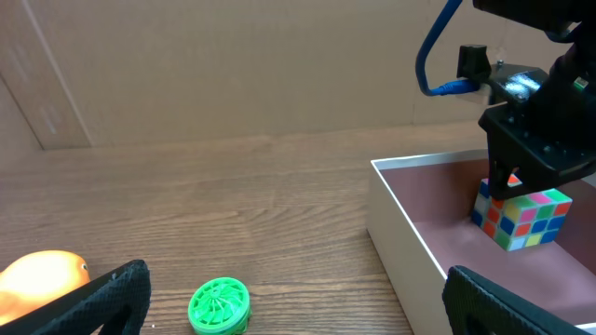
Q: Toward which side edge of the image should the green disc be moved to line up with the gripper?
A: right
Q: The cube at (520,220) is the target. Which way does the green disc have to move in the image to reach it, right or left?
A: right
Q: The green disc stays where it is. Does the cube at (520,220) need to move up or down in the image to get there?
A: down
